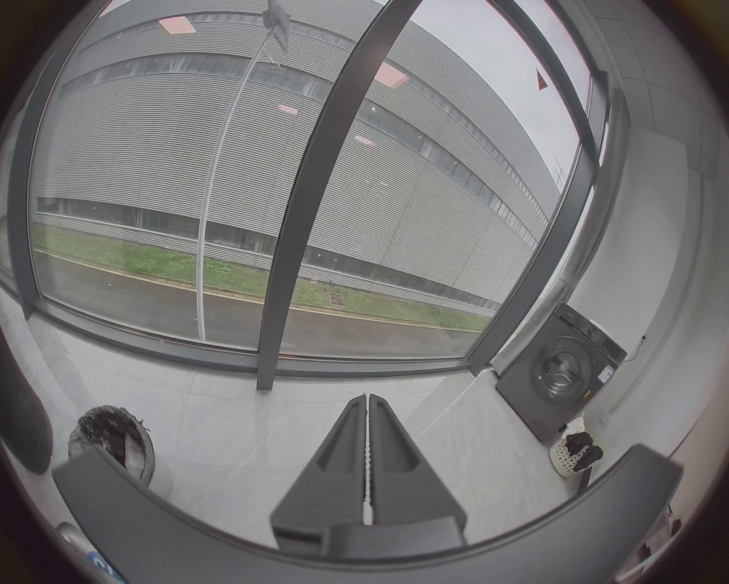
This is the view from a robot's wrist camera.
For the log: distance between the point at 248,233 and the point at 502,228? Answer in inches. Return JSON.
Answer: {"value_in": 45.3}
the point at 502,228 vs the point at 248,233, which is further away
Return JSON.
Answer: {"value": "point at 502,228"}
Give me the depth of the point at 455,386. Answer in inches. Return JSON.
Answer: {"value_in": 48.7}
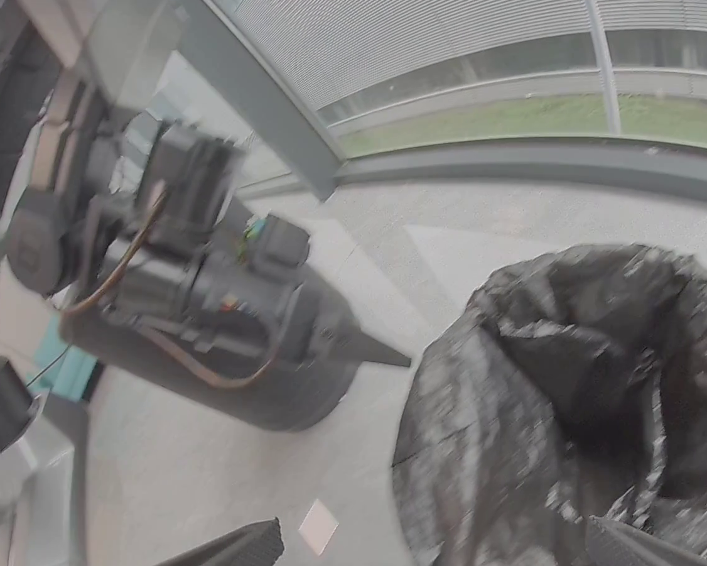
For the log: distance between the point at 329,124 and the point at 296,202? Answer in inches. Return JSON.
Answer: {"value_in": 15.8}
the point at 437,507 vs the point at 329,124, which is further away
Return JSON.
Answer: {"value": "point at 329,124"}
Give me the depth of the point at 338,191. Answer in inches. Return JSON.
Answer: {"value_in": 47.0}
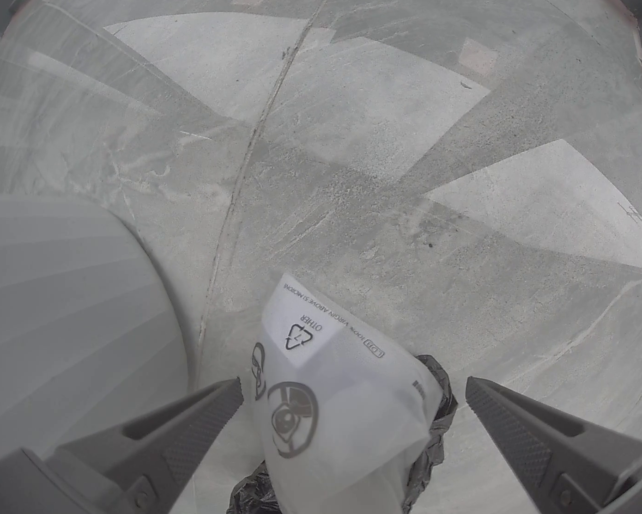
For the log: distance between the point at 350,114 and the point at 541,326? Answer in inches. Return JSON.
Answer: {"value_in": 7.4}
Give me the depth of the point at 350,114. Answer in inches. Return JSON.
Answer: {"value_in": 5.0}
